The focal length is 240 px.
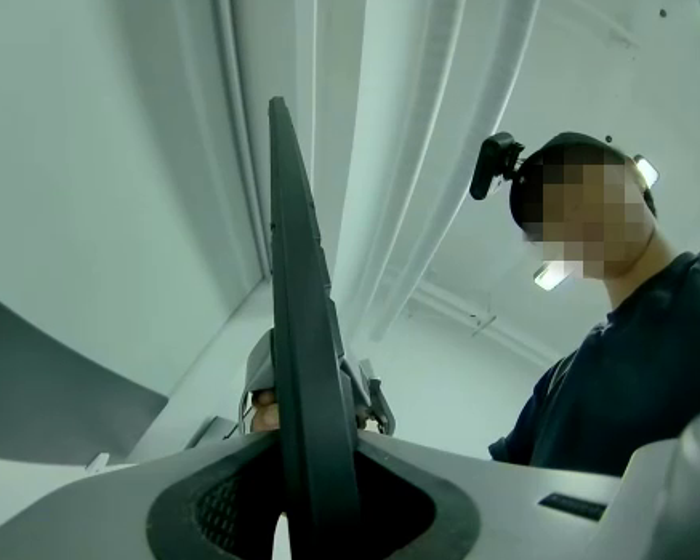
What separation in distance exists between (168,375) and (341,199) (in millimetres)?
1027

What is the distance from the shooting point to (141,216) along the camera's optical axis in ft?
1.617

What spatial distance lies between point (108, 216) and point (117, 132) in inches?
7.82

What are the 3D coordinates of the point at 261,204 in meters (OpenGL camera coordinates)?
(-0.364, 0.334, -0.979)

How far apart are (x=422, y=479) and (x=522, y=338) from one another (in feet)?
11.734

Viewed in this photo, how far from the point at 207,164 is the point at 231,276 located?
1.707 feet

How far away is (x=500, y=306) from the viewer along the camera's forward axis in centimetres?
273.3

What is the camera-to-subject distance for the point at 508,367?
2.778 m

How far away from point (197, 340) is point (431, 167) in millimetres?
1891

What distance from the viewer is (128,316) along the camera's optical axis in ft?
1.722

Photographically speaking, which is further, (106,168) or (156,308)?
(156,308)

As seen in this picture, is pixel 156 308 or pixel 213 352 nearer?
pixel 156 308

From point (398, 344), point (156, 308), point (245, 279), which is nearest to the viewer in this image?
point (156, 308)

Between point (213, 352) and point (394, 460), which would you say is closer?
point (394, 460)

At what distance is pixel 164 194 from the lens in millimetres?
542

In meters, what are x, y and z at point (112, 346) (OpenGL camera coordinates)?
(-0.681, -0.174, -0.480)

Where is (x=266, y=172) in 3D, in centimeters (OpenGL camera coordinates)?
(-29.8, 41.5, -85.1)

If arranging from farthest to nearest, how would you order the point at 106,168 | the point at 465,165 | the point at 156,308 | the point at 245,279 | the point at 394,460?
the point at 245,279, the point at 465,165, the point at 156,308, the point at 106,168, the point at 394,460

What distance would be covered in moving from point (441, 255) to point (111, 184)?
268.8 centimetres

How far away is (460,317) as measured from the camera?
2875 mm

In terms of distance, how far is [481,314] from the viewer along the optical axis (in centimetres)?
281.3

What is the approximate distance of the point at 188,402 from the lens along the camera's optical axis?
78.4cm

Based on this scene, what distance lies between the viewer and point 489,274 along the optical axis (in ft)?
8.232
